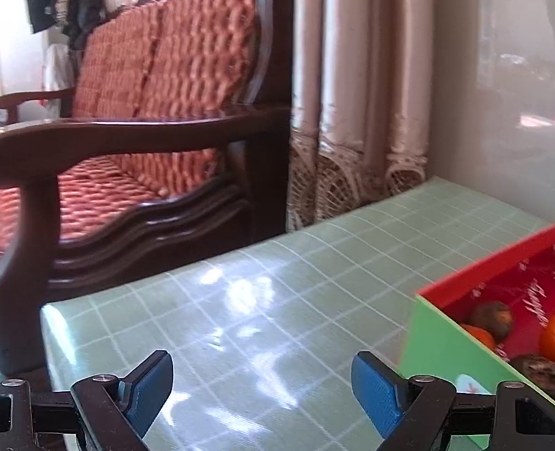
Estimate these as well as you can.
camera to the spot at pixel column 52, row 336 distance pls
Answer in m. Answer: 0.260
Quick one: depth of the spot at pixel column 446, row 69 in m? Answer: 0.574
Looking at this photo, what's the depth of the spot at pixel column 475, row 270 in m? Answer: 0.241
The spot at pixel column 210, row 30 from the spot at pixel column 52, row 336, distance in m? Answer: 0.730
Now find how far the spot at pixel column 38, row 89 is from the spot at pixel column 298, row 114. Answer in m. Answer: 2.425
The spot at pixel column 218, row 352 from the spot at pixel column 475, row 270, distance in m? Answer: 0.174
Let me know the depth of the spot at pixel column 38, row 89. Answer in m. Answer: 2.274
Tell me the distance from the camera to the spot at pixel column 218, row 352. Answer in m. Answer: 0.253
